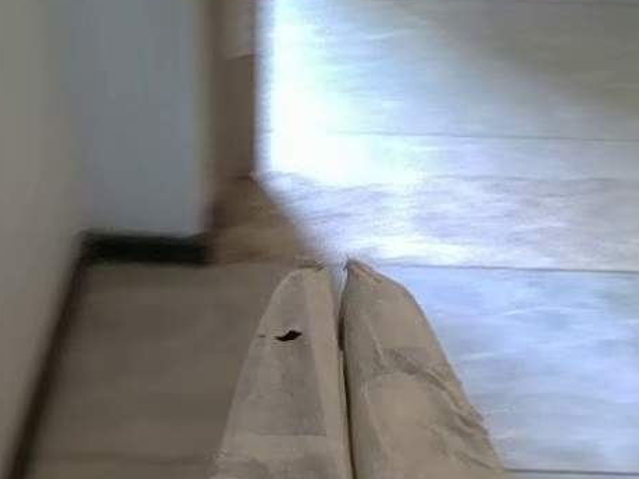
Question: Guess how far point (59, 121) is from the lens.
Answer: Looks like 108.7 centimetres.

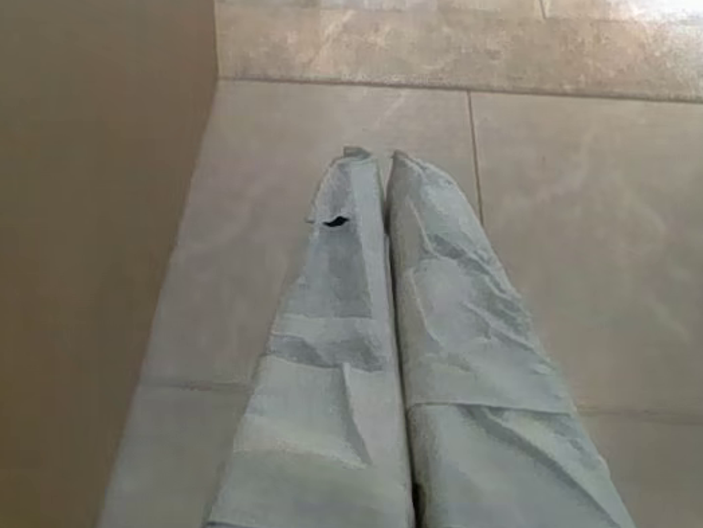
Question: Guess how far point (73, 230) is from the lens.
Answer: Looks like 69.8 centimetres.

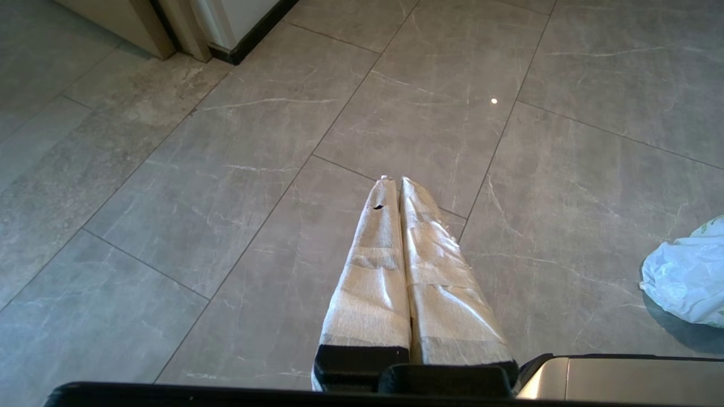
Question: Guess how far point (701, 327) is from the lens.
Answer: Looks like 71.9 centimetres.

